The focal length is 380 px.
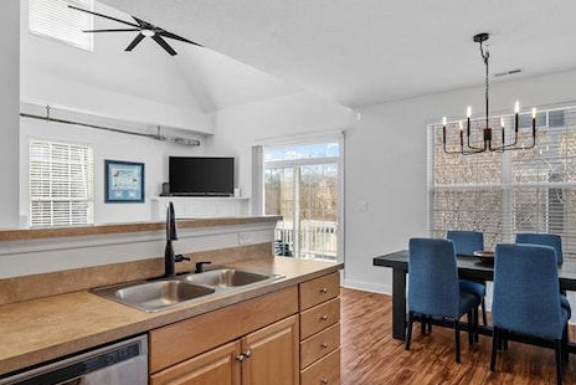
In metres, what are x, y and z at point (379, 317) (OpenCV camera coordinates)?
(0.98, 1.35, 4.12)

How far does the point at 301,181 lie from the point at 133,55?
3.17m

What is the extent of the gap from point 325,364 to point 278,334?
57 cm

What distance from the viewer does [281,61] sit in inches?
146

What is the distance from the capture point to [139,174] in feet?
20.9

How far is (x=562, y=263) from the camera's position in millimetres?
3257

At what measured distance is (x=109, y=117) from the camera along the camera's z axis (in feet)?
19.1

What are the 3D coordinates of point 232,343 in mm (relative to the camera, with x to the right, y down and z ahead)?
(-237, 646, 1627)

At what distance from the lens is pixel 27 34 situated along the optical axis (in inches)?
188

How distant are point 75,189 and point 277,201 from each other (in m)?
3.07

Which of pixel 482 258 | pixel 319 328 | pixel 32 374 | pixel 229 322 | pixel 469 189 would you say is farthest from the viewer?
pixel 469 189

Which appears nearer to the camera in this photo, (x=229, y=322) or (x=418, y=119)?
(x=229, y=322)

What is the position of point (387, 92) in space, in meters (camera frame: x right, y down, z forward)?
(1.22, -1.22, 4.73)

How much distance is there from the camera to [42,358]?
1.05m

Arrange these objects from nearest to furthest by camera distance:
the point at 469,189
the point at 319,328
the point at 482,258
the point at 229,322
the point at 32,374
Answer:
the point at 32,374 → the point at 229,322 → the point at 319,328 → the point at 482,258 → the point at 469,189

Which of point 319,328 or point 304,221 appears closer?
point 319,328

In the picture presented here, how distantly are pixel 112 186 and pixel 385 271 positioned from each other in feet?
14.1

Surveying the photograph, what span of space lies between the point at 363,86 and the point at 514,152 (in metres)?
1.82

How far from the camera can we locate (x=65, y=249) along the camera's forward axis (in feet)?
5.37

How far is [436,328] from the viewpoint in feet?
12.5

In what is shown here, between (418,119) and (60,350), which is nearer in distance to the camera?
(60,350)

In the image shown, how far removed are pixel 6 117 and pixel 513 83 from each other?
4.80m

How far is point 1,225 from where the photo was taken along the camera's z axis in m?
2.68
